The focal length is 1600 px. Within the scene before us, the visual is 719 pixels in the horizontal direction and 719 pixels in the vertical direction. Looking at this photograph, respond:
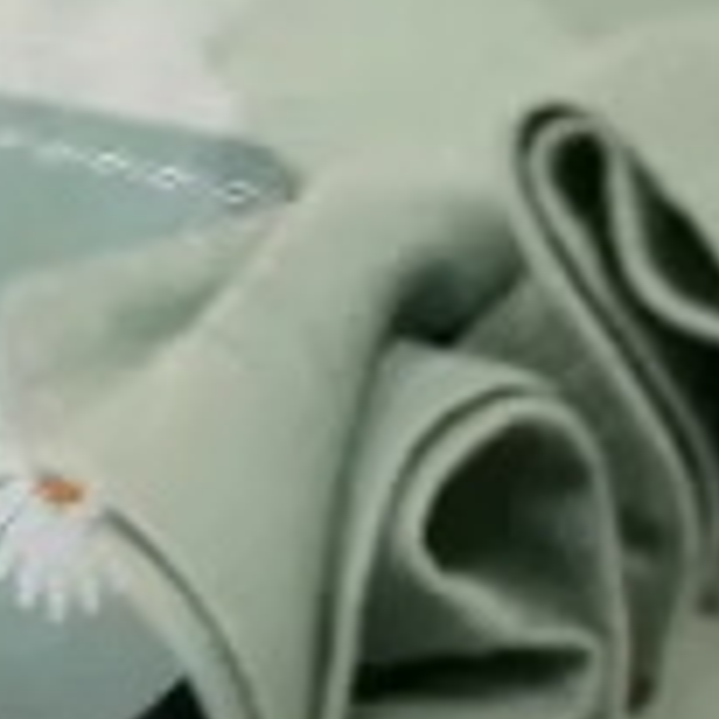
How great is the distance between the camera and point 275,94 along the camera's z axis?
545mm

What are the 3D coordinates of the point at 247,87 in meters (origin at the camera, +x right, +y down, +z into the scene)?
(-0.039, -0.095, 0.557)

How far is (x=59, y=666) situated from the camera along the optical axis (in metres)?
0.599

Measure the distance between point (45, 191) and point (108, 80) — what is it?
0.053 metres

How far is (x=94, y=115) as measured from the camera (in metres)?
0.631

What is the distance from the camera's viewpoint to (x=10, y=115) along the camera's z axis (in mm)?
667

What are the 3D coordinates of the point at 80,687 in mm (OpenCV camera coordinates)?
(-103, 122, 589)

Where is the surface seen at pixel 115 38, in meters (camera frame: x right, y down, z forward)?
(-0.097, -0.127, 0.629)

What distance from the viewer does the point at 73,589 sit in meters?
0.599

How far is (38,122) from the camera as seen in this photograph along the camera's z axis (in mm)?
653

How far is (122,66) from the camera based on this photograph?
0.624 metres

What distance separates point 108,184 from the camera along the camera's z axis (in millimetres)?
618

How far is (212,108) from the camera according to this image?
0.585 metres
